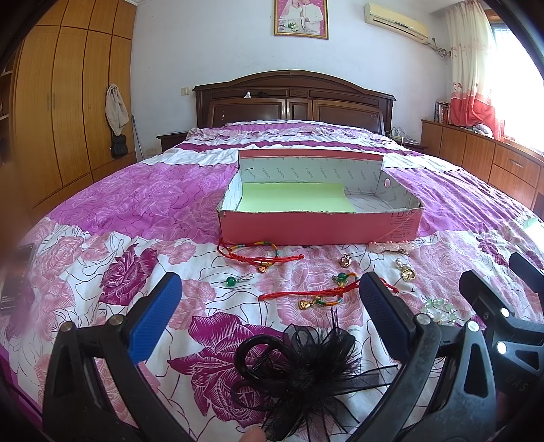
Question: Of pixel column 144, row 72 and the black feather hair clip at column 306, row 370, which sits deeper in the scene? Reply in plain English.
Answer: It would be pixel column 144, row 72.

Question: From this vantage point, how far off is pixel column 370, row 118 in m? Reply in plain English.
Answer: Around 1.72 m.

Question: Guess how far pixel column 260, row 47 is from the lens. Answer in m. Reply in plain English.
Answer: The camera is 1.54 m from pixel column 260, row 47.

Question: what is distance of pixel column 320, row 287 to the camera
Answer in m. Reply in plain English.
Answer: I'd say 0.19 m.

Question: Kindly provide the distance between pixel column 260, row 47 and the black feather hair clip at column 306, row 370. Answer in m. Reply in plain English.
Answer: 2.26 m or so.

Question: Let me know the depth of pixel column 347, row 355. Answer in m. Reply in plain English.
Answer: Around 0.10 m.

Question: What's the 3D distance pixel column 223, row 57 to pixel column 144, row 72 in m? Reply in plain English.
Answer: About 0.94 m.

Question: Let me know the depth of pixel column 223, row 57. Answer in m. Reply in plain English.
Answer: The camera is 1.59 m from pixel column 223, row 57.

